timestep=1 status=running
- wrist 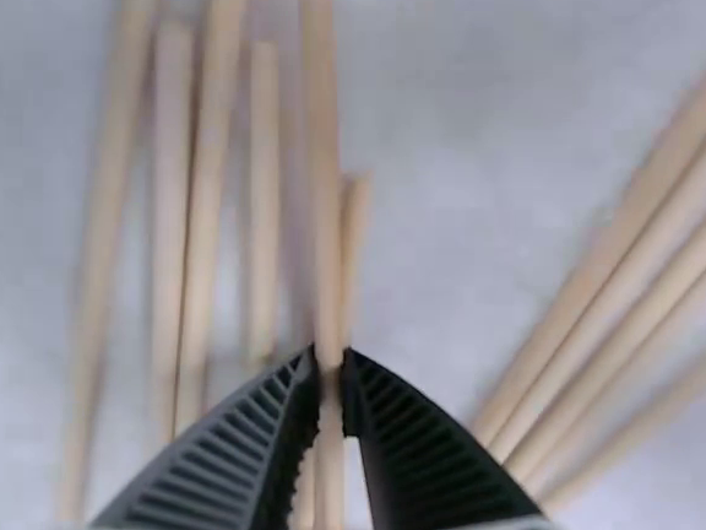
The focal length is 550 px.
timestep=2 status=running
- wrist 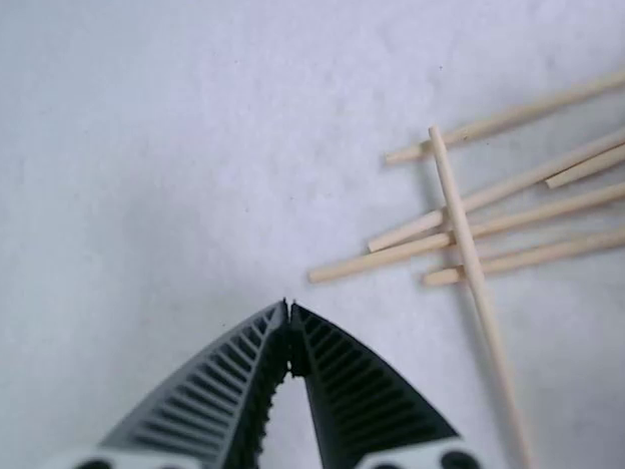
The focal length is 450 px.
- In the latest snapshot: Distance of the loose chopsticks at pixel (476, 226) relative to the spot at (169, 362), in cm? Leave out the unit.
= 13.2
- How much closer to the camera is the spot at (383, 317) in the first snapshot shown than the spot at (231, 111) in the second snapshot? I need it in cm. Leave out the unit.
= 8.1
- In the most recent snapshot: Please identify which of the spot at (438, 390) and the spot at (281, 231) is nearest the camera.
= spot at (438, 390)
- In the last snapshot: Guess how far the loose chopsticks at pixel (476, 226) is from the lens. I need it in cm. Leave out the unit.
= 16.1
